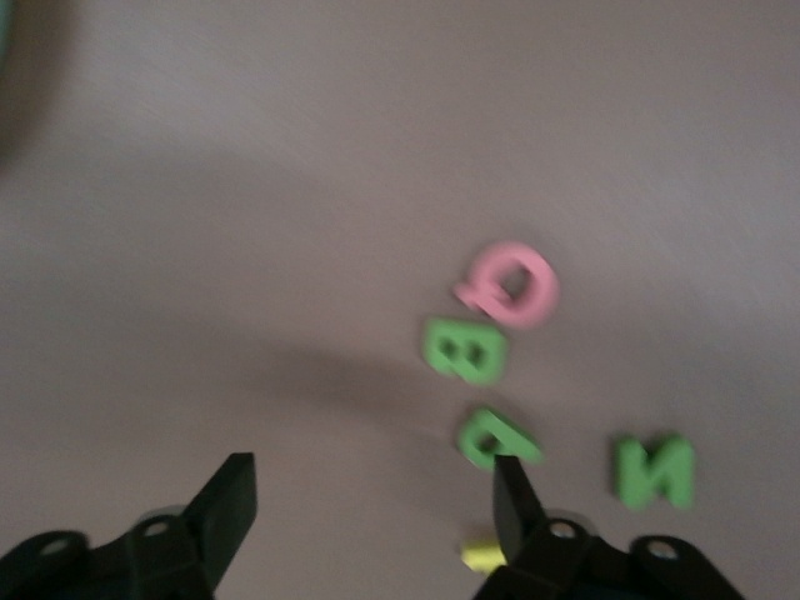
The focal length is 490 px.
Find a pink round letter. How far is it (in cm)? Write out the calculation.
Pixel: (484, 294)
Edge pixels: (490, 317), (538, 253)
Size in the image = sqrt((538 - 490)^2 + (317 - 253)^2) = 80 px
Real size ≈ 3.3 cm
Depth = focal length * real size / size in the image = 490 * 3.3 / 80 = 20.2 cm
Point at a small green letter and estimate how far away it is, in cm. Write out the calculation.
Pixel: (645, 475)
Edge pixels: (616, 474), (693, 472)
Size in the image = sqrt((693 - 616)^2 + (474 - 472)^2) = 77 px
Real size ≈ 3.2 cm
Depth = focal length * real size / size in the image = 490 * 3.2 / 77 = 20.4 cm
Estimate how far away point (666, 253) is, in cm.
20.2
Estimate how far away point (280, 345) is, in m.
0.219
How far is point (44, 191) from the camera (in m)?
0.212
